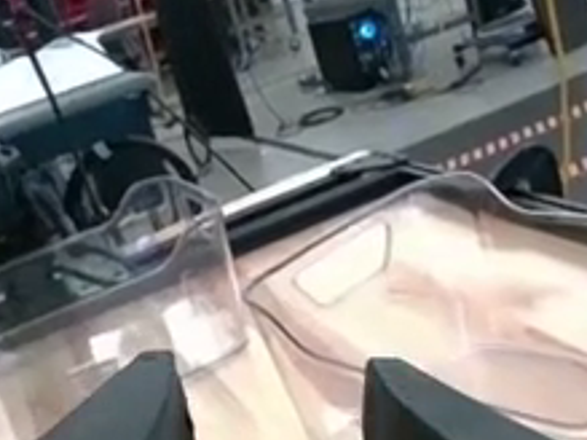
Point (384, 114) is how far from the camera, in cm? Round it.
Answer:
485 cm
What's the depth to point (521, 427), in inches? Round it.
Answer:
3 in
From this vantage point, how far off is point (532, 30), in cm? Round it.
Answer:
502 cm
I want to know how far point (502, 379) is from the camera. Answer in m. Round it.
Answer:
0.50 m
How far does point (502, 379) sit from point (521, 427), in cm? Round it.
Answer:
44 cm
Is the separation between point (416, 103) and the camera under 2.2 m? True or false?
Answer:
false
